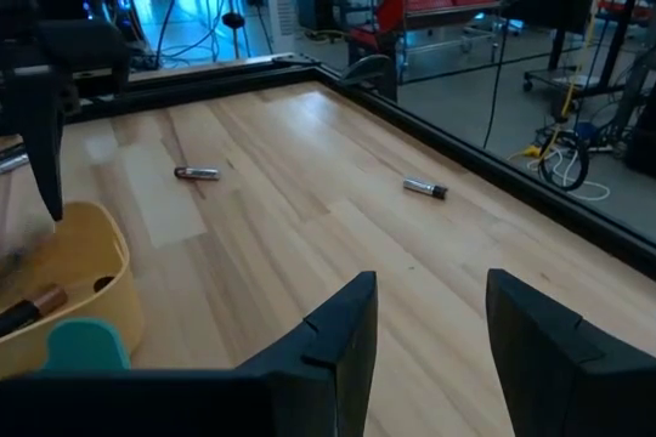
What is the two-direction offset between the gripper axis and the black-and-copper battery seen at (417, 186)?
0.017 m to the right and 0.046 m down

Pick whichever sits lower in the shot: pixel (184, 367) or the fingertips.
pixel (184, 367)

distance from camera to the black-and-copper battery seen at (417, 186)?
about 0.376 m

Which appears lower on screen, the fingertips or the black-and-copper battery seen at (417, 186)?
the fingertips

